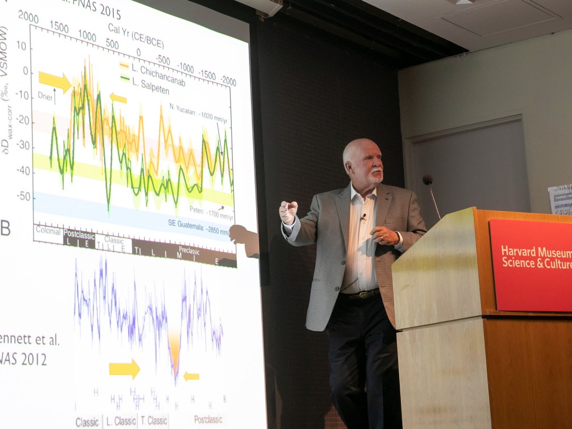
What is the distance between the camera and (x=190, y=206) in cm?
374

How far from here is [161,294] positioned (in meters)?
3.54

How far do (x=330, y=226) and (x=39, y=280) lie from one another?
60.6 inches

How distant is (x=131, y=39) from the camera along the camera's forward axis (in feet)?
12.1

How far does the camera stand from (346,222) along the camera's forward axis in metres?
4.00

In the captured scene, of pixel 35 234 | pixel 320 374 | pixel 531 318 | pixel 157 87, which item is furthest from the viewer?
pixel 320 374

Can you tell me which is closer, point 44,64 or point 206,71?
point 44,64

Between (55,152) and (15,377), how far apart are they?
3.03 ft

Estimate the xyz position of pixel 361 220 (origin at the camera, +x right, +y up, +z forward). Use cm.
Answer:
(38, -3, 400)

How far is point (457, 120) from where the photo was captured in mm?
5492

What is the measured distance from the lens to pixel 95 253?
331cm

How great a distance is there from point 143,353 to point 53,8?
4.99ft

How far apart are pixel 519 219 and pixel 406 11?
8.73 ft

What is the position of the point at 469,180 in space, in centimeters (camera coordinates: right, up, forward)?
(126, 23, 549)

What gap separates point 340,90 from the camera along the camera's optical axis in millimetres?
5149

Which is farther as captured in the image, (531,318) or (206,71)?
(206,71)

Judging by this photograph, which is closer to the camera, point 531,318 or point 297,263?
point 531,318

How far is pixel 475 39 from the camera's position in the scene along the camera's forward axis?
5270 millimetres

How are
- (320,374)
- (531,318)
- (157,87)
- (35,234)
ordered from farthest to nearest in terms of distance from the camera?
(320,374), (157,87), (35,234), (531,318)

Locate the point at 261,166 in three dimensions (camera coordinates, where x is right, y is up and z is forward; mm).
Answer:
(-138, 265, 4396)

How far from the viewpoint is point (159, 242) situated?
11.7 ft

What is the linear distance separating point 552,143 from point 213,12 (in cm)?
236

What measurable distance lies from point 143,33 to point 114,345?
1.48 metres
